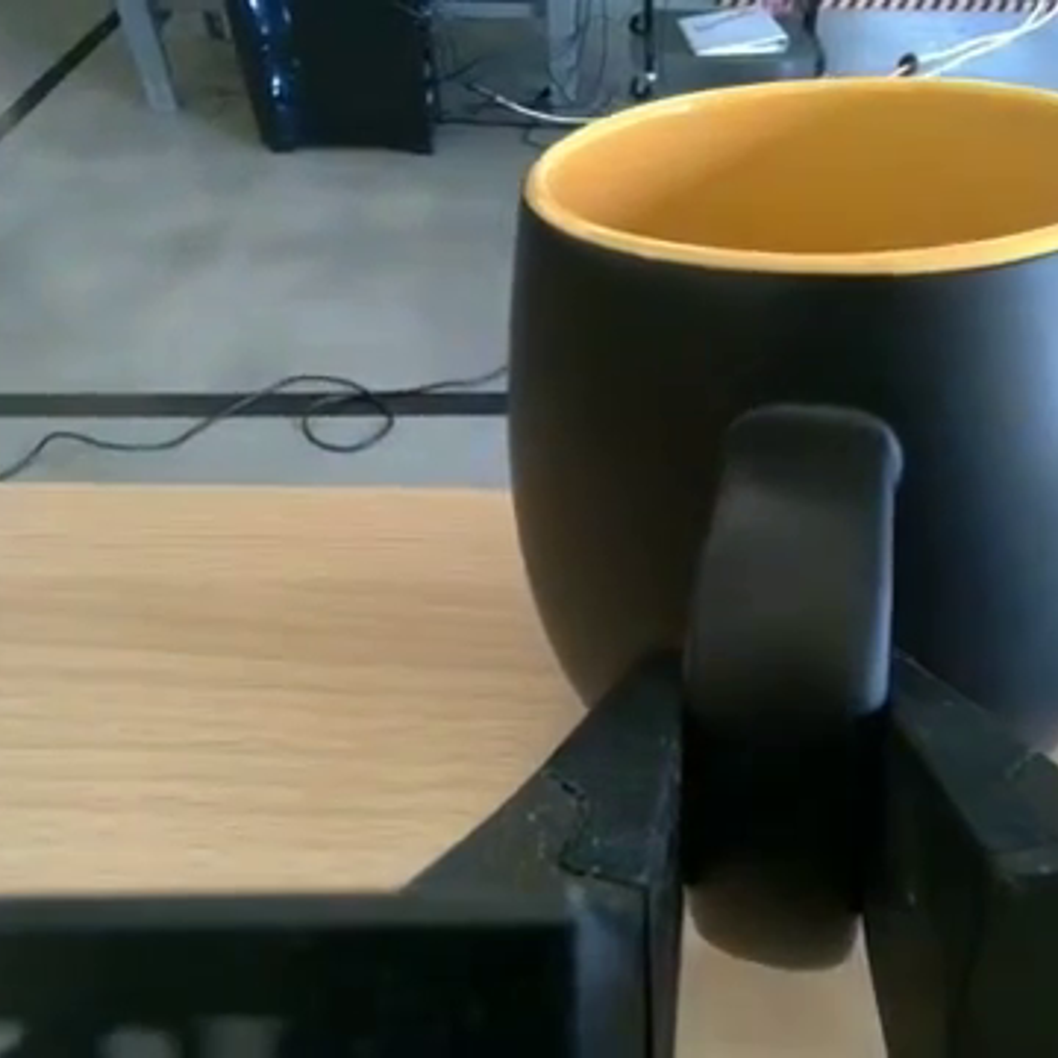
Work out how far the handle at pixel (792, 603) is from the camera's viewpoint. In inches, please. 3.5 inches.
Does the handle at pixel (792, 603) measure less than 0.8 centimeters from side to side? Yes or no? No.
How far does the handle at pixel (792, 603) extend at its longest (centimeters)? 5.6 centimeters.
